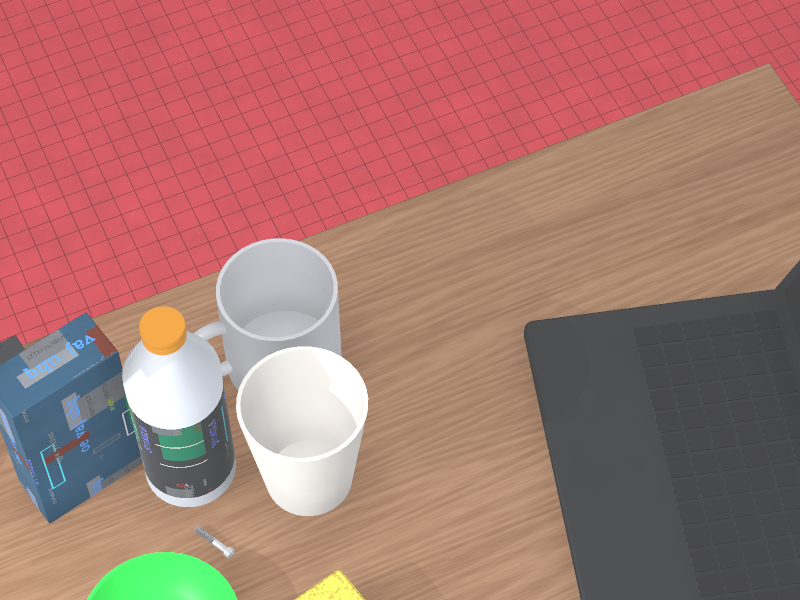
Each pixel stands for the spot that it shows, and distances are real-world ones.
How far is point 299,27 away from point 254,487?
1.34 m

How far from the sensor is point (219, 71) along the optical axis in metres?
2.65

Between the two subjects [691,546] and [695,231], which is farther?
[695,231]

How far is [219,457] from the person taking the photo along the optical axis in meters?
1.40

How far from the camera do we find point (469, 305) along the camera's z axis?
5.015 ft

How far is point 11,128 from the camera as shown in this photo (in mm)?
2595

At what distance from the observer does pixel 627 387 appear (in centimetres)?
147.5

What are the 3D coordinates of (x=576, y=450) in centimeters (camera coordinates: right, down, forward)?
(13.0, 11.1, 144.7)

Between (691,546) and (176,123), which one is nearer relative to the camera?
(691,546)

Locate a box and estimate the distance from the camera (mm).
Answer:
(67, 417), 1338 mm

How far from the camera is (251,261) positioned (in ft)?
4.77

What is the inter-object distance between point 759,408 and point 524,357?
7.15 inches

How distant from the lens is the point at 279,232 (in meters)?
2.50

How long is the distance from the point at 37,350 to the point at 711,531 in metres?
0.50

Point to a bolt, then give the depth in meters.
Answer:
[215, 542], 1.414 meters

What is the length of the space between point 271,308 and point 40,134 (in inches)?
45.63

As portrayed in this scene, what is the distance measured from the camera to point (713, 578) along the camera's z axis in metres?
1.39

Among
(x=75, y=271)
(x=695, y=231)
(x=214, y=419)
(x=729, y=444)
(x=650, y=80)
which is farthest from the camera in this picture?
(x=650, y=80)

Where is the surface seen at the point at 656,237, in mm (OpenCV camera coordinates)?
(205, -50, 1562)
